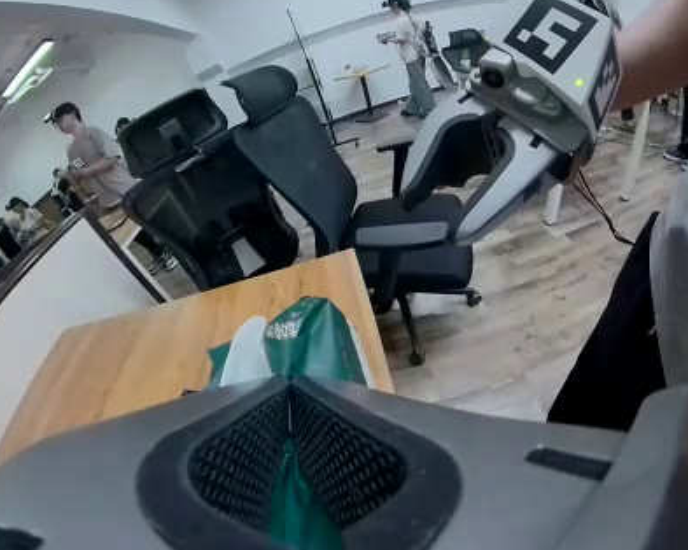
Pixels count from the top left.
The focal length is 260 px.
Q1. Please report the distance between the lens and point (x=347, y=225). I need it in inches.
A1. 43 in, roughly.

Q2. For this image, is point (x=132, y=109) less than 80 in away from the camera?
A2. No.

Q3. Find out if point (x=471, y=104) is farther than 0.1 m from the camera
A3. Yes.

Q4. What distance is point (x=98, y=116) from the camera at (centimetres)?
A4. Looks like 266 cm.

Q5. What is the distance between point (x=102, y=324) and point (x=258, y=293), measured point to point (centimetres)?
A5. Roughly 54 cm.

